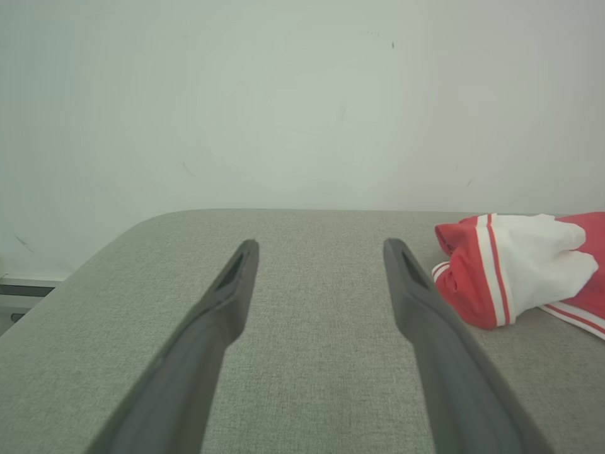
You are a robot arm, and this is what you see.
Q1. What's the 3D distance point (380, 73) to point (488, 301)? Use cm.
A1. 47.2

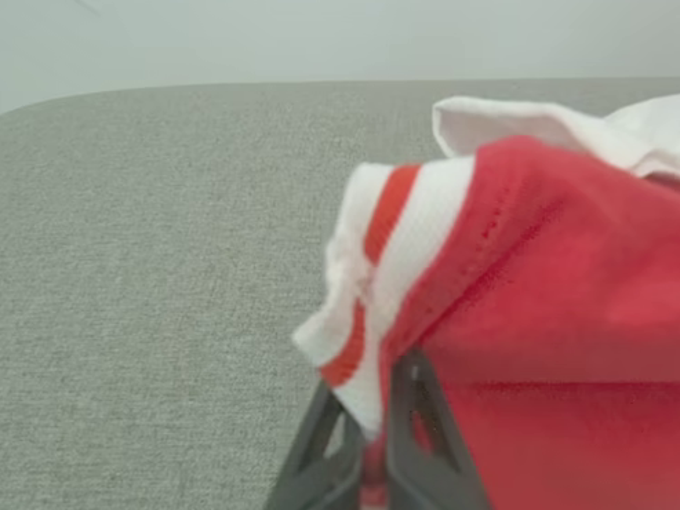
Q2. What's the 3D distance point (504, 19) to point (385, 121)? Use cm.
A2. 26.2

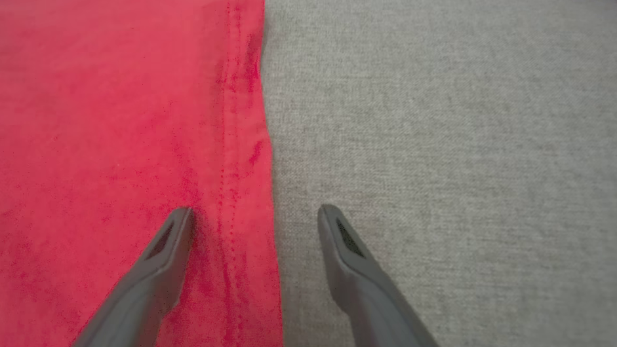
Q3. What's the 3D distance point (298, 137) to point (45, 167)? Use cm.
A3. 10.7

